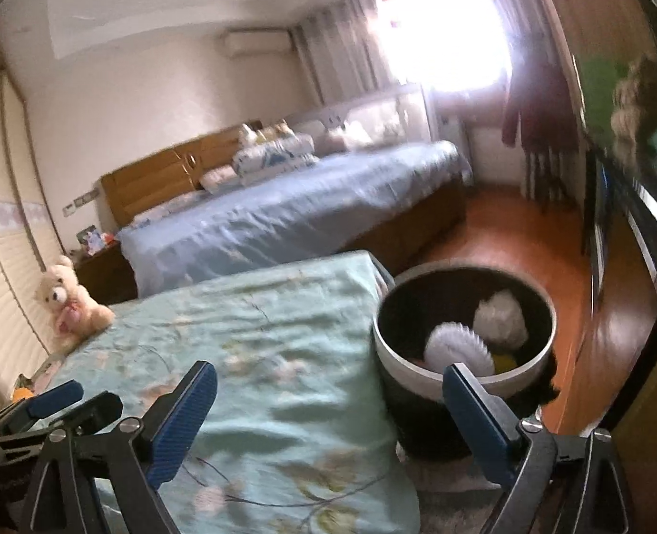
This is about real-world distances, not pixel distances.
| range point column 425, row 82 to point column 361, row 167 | 1011 millimeters. |
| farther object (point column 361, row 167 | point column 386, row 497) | Point column 361, row 167. |
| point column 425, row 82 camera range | 1575 millimeters. |
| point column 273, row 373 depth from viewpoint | 313 millimeters. |
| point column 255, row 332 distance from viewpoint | 397 millimeters. |
